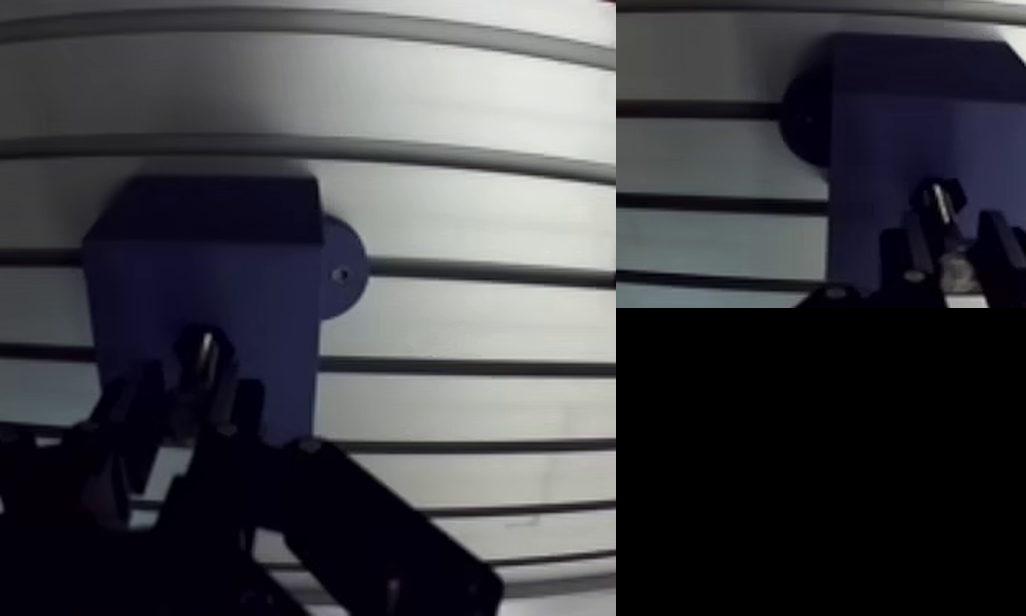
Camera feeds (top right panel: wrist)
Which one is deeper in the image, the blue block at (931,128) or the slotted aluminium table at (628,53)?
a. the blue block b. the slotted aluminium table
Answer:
b
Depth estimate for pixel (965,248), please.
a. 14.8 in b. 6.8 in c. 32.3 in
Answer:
b
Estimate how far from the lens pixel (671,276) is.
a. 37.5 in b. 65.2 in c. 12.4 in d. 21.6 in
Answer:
c
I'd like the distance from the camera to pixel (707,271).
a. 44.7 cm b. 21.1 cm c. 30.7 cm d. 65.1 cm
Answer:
c
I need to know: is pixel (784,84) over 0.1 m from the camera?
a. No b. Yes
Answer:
b
